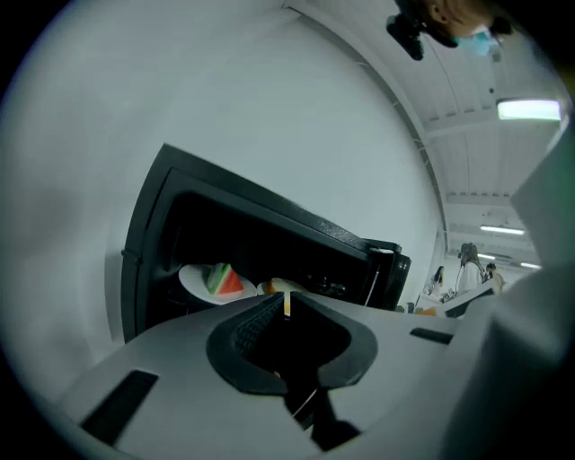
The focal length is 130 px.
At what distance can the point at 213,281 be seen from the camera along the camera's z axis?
0.198 meters

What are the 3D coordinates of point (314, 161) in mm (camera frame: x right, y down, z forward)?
(117, -277, 534)

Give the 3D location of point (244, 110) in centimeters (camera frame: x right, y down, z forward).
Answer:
(-15.0, -42.0, 39.2)

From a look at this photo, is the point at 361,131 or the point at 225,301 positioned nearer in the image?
the point at 225,301

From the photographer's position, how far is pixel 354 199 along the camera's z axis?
65.9 cm

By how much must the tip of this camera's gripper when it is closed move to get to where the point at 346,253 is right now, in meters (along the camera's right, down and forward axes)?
(0.085, -0.011, 0.089)

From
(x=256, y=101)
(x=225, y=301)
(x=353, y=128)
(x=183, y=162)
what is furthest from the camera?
(x=353, y=128)

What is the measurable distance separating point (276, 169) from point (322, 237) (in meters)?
0.375

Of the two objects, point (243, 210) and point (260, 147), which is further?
point (260, 147)

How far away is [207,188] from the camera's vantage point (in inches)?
4.45

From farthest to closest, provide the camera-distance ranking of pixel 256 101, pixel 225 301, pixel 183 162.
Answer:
pixel 256 101 → pixel 225 301 → pixel 183 162

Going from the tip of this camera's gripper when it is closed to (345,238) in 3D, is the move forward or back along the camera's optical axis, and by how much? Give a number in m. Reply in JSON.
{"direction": "forward", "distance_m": 0.085}

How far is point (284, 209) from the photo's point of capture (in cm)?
15.0

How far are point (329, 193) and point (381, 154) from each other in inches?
24.64

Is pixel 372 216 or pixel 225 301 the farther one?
pixel 372 216

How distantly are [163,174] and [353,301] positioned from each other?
332 millimetres

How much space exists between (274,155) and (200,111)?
30.5 cm

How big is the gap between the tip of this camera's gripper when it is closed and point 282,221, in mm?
73

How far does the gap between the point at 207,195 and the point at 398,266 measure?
0.297m

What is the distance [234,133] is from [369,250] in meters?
0.512

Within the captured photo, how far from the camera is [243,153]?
412mm

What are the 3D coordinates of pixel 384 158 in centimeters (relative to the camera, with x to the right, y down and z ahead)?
(71.8, -49.8, 80.0)

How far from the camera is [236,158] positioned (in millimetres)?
404

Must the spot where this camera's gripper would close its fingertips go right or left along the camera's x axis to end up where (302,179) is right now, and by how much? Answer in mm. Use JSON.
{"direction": "right", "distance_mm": 55}

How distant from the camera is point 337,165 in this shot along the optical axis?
1.946 feet

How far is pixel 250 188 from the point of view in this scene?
133mm

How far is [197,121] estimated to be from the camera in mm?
328
